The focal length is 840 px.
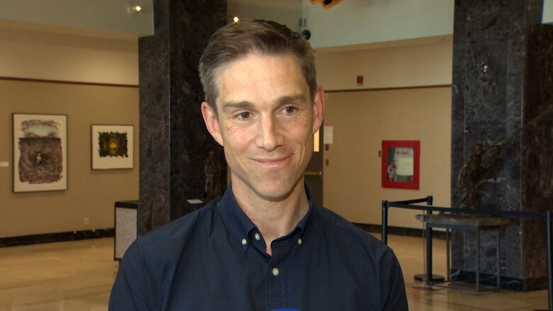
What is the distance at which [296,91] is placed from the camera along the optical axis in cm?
186

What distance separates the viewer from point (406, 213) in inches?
666

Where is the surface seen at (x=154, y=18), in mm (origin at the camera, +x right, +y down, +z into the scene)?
(-1746, -1964, 11945)

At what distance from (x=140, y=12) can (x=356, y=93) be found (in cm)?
678

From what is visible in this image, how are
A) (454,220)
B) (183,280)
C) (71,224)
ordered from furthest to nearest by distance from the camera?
(71,224) > (454,220) > (183,280)

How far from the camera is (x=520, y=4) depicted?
10602 millimetres

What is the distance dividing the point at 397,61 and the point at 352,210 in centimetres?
333

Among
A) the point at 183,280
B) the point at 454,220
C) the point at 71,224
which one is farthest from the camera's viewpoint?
the point at 71,224

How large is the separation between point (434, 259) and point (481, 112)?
140 inches

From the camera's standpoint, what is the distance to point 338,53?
58.2ft

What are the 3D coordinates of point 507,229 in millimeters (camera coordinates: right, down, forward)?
(2966, 945, 10719)

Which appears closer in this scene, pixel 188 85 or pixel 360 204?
pixel 188 85

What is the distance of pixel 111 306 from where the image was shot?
6.26 feet

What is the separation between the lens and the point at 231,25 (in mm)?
1915

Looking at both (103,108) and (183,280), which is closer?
(183,280)

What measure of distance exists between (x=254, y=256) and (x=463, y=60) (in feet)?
32.3

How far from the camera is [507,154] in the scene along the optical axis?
1071 cm

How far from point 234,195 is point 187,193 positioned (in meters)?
9.97

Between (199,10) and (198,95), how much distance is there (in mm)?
1222

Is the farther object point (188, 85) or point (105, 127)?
point (105, 127)

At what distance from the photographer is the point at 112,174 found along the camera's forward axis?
55.0 feet

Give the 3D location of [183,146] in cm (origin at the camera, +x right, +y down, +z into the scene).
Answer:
(-130, -12, 1178)

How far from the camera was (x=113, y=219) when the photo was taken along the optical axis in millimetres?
16844
